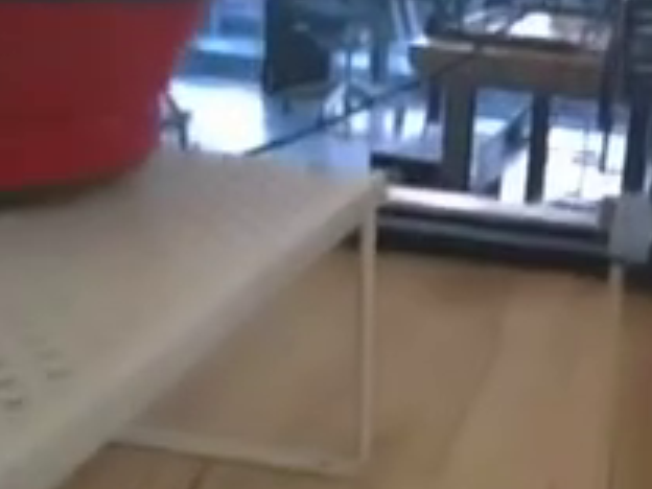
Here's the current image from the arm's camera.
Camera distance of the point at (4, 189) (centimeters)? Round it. 35 centimeters
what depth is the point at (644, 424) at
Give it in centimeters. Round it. 50 centimeters
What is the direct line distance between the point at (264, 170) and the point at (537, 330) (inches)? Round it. 11 inches
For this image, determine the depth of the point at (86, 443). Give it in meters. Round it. 0.22 meters
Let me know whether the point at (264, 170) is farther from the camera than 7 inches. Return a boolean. True
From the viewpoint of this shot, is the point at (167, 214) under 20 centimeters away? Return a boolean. False
